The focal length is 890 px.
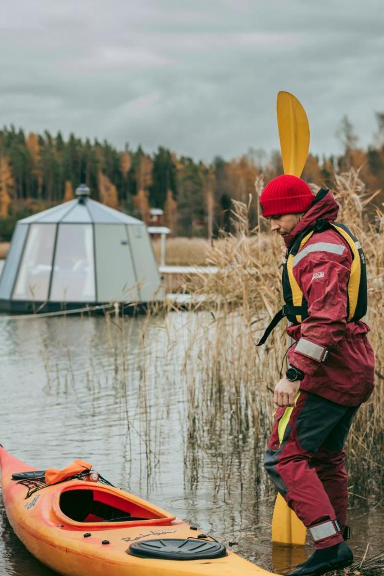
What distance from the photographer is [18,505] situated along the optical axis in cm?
487

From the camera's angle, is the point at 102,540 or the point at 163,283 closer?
the point at 102,540

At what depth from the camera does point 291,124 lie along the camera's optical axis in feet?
15.1

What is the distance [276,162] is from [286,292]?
62.9 m

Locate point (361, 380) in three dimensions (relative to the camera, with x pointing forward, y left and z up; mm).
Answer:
(3786, -715, -391)

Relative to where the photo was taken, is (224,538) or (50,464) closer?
(224,538)

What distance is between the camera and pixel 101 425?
26.4 ft

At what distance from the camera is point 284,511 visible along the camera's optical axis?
448 centimetres

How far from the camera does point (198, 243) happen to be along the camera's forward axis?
7.41 meters

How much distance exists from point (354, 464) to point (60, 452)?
2.49 m

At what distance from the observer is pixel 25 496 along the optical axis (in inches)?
193

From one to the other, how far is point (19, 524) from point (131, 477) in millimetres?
1706

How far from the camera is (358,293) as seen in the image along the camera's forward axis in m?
3.77

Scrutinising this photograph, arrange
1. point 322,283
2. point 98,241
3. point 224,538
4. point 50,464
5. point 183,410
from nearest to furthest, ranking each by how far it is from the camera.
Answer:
point 322,283 < point 224,538 < point 50,464 < point 183,410 < point 98,241

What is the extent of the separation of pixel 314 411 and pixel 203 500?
2.21 m

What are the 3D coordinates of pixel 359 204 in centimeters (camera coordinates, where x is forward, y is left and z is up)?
(609, -114, 57)

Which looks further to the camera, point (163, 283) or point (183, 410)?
point (183, 410)

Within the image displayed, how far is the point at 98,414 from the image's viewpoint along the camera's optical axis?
28.0ft

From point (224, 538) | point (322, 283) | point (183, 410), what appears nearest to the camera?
point (322, 283)

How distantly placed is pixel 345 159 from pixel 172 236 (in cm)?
2324

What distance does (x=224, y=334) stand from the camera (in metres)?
7.47

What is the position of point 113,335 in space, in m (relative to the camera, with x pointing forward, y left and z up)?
(15.42, 1.37, -0.82)

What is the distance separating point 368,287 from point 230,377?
1.93 m
